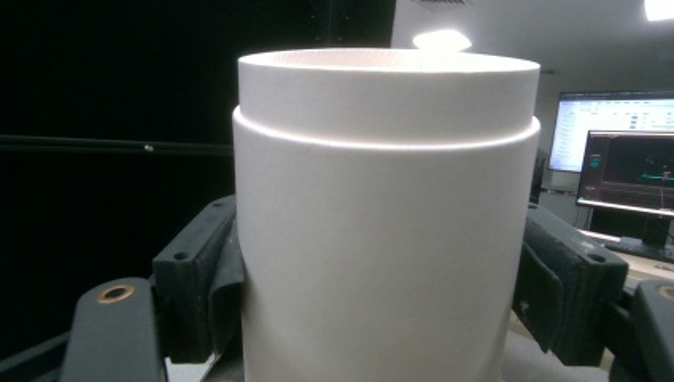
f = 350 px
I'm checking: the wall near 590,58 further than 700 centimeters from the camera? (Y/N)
N
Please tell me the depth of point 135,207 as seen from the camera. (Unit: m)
The depth is 1.087 meters.
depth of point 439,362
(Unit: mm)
64 millimeters from the camera.
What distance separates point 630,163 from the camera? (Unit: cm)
Looks like 157.7 centimeters.
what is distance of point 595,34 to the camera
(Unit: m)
About 4.065 meters.
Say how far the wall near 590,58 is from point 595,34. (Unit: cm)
Close to 26.8 centimeters.
